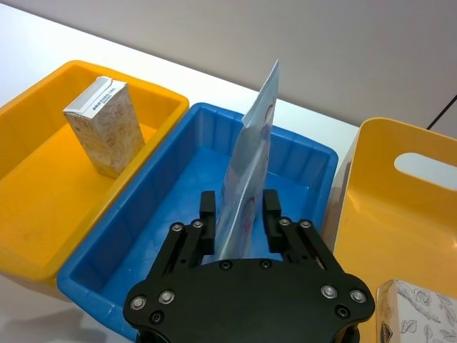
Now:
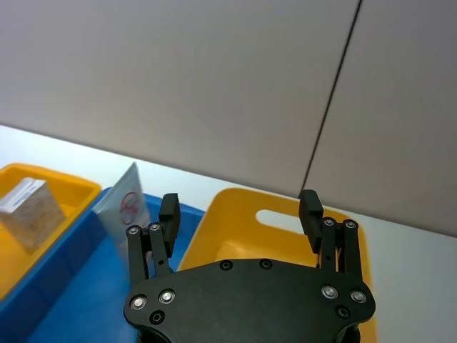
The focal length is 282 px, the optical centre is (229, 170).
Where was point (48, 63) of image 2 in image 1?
out of view
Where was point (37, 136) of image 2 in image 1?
[93, 36]
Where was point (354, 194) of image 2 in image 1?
out of view
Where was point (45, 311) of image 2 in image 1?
[129, 246]
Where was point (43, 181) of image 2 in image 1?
[124, 83]
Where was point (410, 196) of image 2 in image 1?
out of view
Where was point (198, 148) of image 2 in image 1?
[301, 67]
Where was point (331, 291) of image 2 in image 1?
on the gripper
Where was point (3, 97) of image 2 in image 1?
out of view
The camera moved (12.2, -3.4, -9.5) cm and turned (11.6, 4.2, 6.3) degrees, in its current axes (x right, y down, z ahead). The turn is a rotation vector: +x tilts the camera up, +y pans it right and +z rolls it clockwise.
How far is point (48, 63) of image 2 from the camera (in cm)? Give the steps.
Match in image 1: out of view, so can't triangulate
Estimated depth ≈ 50.9 cm
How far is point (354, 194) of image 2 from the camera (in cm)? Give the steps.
Match in image 1: out of view, so can't triangulate
Estimated depth ≈ 51.2 cm
